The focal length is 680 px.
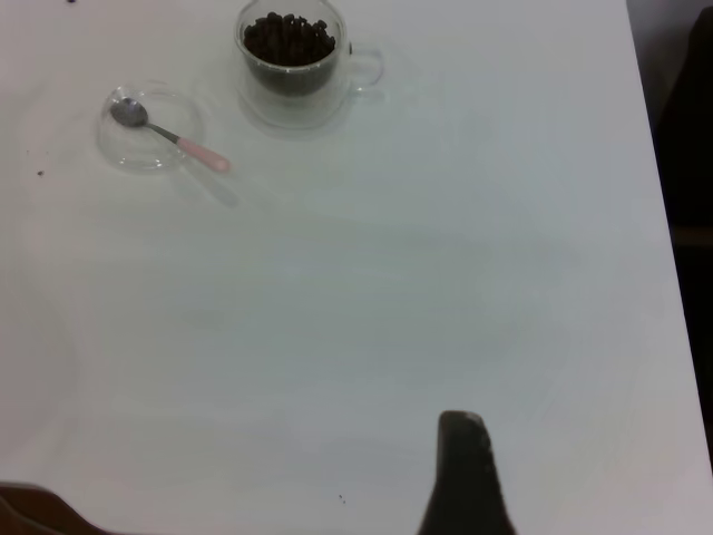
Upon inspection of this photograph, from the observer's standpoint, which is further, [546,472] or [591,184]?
[591,184]

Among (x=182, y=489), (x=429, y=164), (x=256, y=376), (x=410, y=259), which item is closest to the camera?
(x=182, y=489)

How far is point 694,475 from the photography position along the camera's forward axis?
460mm

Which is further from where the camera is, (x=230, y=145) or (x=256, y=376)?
(x=230, y=145)

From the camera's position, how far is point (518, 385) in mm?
481

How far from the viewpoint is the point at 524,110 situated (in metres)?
0.605

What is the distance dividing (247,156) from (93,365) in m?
0.206

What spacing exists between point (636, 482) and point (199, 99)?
449 millimetres

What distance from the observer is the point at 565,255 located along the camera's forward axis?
1.756 feet

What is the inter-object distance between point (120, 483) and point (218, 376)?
9.0cm

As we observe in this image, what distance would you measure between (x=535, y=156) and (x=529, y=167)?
0.045 feet

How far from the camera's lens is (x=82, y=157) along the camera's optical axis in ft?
1.791

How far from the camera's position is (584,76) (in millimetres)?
630

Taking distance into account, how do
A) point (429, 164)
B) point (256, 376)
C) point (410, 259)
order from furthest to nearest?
point (429, 164) > point (410, 259) > point (256, 376)

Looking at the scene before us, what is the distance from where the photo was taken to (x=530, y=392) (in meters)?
0.479

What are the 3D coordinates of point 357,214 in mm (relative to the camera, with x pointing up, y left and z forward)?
(47, -5, 540)

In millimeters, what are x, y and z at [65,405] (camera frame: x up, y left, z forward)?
(-87, 188, 451)

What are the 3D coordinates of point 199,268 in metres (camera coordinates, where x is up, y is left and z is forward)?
(0.004, 0.113, 0.507)

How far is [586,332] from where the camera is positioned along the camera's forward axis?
1.657ft

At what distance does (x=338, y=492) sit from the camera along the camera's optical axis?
437mm

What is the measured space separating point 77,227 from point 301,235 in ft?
0.552

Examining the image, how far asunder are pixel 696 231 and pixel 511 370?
477 millimetres

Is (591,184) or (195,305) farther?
(591,184)
